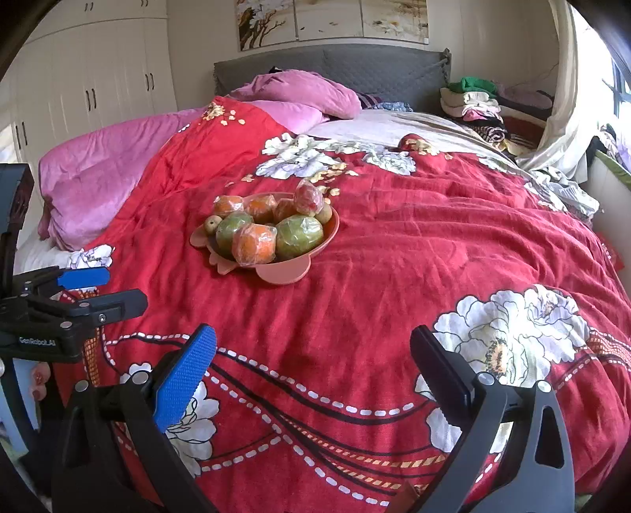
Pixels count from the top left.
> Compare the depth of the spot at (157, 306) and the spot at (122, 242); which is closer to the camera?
Going with the spot at (157, 306).
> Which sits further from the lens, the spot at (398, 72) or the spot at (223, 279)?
It would be the spot at (398, 72).
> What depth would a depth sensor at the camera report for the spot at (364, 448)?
It's 102 mm away.
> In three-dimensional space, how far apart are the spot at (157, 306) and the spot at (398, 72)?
2159 mm
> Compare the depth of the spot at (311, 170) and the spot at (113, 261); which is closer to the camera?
The spot at (113, 261), I think.
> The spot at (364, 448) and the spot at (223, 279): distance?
roughly 182 mm
